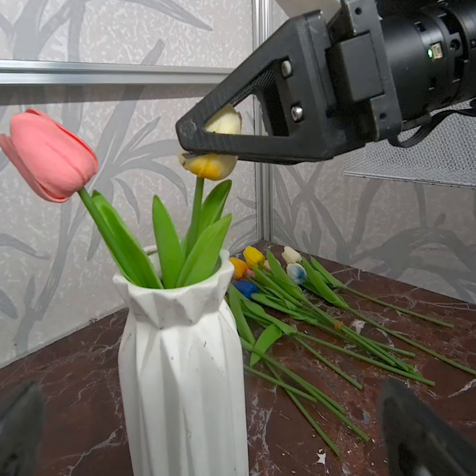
If a text caption were centered exactly between the white faceted vase and the pink tulip at (52,158), on which side of the caption would the white faceted vase be: right or left?
right
If pixel rows were numbered from the bottom of the photo upward, which of the yellow tulip at (210,166) or the white faceted vase would sit on a higher-numbered row?
the yellow tulip
If this photo were flipped top-to-bottom, on which side of centre would the pink tulip at (52,158) be: left or right?
left
Reading the image from its top edge downward, does the yellow tulip at (210,166) come after the white faceted vase?
no
